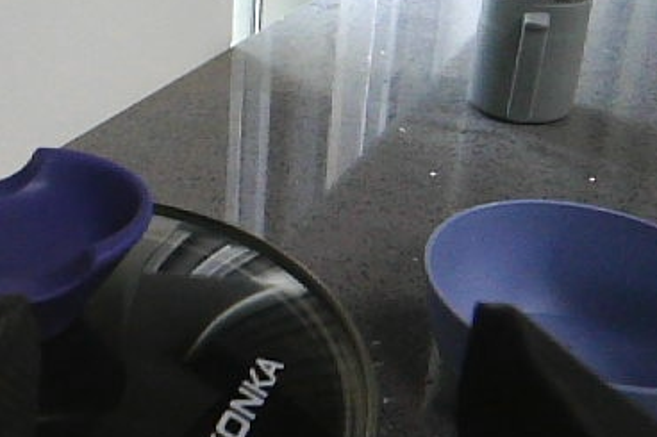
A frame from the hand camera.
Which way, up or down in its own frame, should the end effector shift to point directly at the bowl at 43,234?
It's down.
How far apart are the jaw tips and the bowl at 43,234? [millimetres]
I estimate 96 millimetres.
